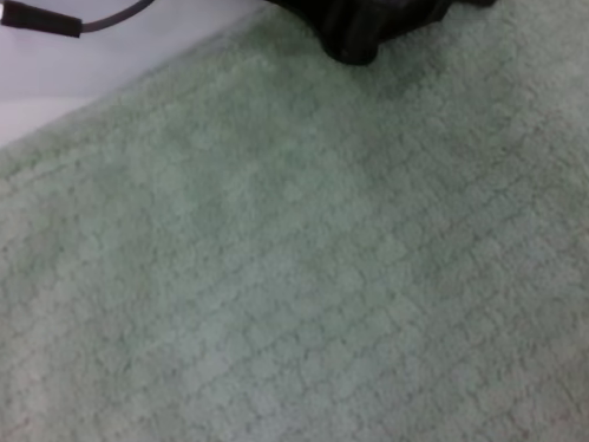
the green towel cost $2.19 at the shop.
Prompt: Tell me the distance from the viewpoint to point <581, 261>. (in millimeters)
Response: 221

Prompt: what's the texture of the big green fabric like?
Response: it has a fuzzy surface with rows of small raised bumps.

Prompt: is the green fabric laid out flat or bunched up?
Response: laid out flat

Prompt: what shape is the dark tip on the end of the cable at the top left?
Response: a slim cylinder

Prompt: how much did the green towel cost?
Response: $2.19

Prompt: what is distance of point <145, 284> to the camera
(in millimeters)
Response: 232

Prompt: Of point <97, 27> and point <544, 422>, which sits deeper in the scene?
Response: point <97, 27>

Prompt: Is point <154, 31> further back in the scene than the ribbed cloth at <311, 272>?
Response: Yes

